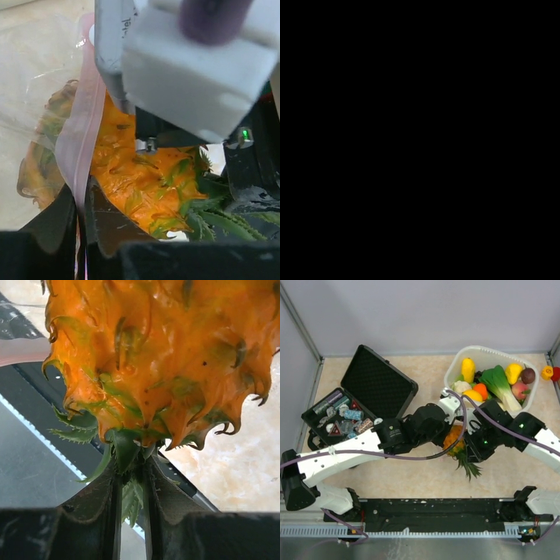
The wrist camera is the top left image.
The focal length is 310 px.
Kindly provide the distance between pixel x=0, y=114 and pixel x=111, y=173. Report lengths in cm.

About 24.4 centimeters

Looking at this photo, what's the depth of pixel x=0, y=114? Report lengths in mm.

About 337 millimeters

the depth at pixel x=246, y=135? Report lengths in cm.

About 11.0 centimeters

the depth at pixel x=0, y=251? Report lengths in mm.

About 30 millimeters

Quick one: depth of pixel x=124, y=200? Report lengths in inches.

About 6.0 inches

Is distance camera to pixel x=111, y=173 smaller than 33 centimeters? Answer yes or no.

Yes

